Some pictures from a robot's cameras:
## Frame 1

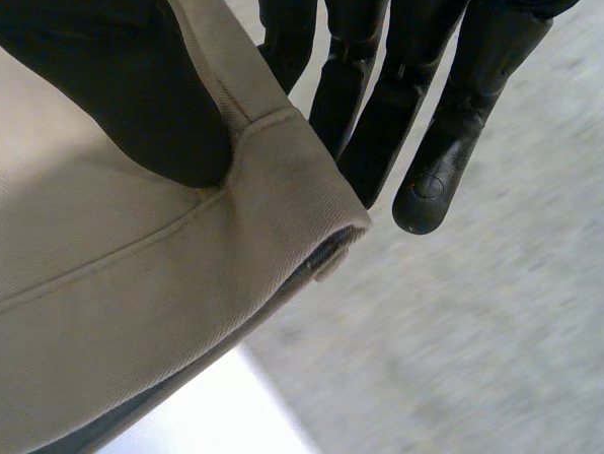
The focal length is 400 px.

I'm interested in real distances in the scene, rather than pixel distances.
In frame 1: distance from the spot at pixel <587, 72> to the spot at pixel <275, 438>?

58.7 cm

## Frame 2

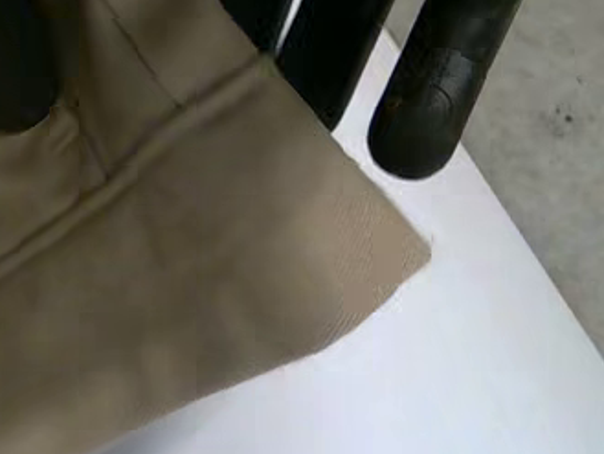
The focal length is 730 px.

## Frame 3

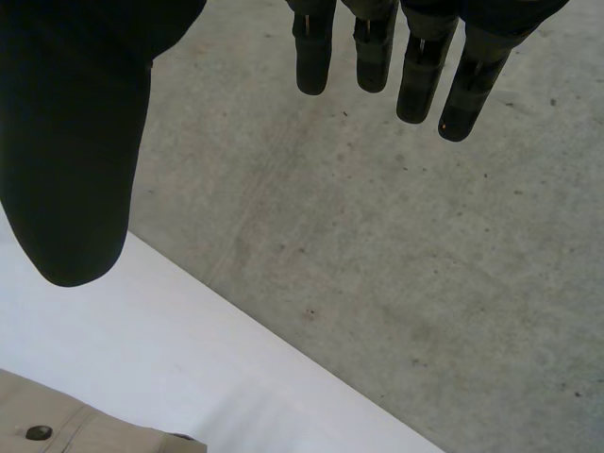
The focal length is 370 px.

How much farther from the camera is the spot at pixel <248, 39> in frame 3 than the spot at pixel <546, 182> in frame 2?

12.7 cm

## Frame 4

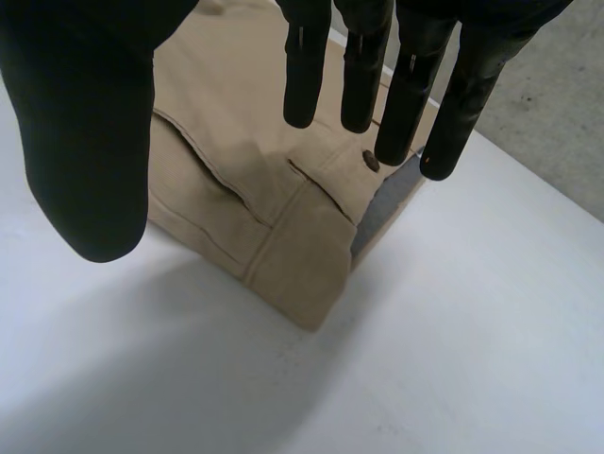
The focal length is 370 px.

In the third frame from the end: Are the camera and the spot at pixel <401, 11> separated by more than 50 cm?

Yes

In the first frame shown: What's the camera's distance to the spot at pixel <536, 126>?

49.7 cm

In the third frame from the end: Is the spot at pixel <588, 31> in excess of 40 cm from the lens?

Yes

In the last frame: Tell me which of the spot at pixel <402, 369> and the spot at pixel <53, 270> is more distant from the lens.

The spot at pixel <402, 369>

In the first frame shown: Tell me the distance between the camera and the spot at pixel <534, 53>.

50.6 cm

